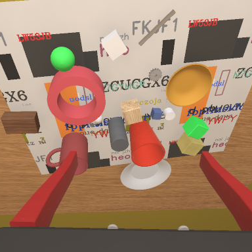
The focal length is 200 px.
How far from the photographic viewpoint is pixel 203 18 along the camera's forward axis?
1.209ft

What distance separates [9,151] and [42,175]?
0.124m

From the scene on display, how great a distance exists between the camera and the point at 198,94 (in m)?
0.458

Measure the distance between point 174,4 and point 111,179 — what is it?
1.652ft

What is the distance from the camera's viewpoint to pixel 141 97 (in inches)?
18.01

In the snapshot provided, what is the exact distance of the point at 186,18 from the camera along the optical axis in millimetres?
364

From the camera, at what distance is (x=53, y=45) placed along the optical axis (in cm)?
35.4

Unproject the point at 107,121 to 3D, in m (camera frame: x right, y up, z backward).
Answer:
(-0.047, 0.012, -0.484)

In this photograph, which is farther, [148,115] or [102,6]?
[148,115]

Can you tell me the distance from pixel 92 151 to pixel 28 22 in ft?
1.107

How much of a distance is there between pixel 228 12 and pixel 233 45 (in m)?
0.070

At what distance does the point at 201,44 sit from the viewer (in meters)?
0.399

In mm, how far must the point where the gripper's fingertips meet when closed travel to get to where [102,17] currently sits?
277

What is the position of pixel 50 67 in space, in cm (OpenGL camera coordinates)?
(-14.9, 11.4, -37.9)

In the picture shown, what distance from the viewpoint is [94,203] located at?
71.4 centimetres

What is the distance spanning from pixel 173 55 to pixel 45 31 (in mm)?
248

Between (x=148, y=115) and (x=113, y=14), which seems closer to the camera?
(x=113, y=14)

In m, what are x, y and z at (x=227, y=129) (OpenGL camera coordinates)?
(0.289, -0.010, -0.571)

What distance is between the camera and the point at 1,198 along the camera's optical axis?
24.18 inches

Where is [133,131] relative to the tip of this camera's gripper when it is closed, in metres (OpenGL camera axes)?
(0.007, 0.016, -0.296)

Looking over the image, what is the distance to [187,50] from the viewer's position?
40.3cm

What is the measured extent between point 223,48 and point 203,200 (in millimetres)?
636

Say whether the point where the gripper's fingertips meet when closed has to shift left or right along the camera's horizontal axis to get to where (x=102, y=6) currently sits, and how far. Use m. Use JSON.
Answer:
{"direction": "left", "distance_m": 0.051}

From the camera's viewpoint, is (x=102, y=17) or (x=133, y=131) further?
(x=133, y=131)
